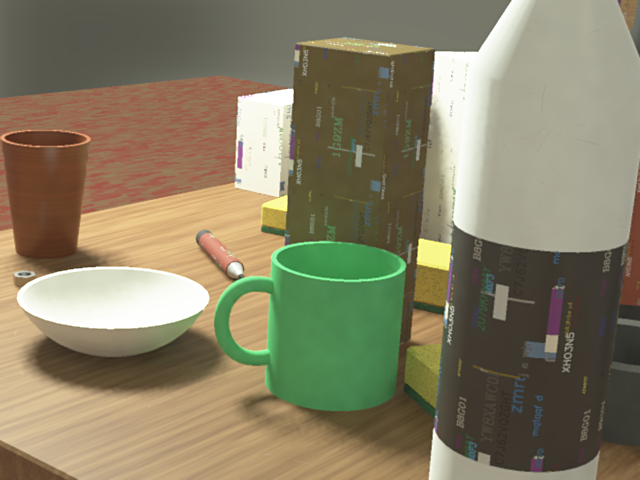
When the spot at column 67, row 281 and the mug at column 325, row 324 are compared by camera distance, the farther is the spot at column 67, row 281.
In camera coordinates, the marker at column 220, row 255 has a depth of 39.5 in.
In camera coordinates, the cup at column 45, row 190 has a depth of 38.8 in.
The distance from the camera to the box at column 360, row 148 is 30.9 in.
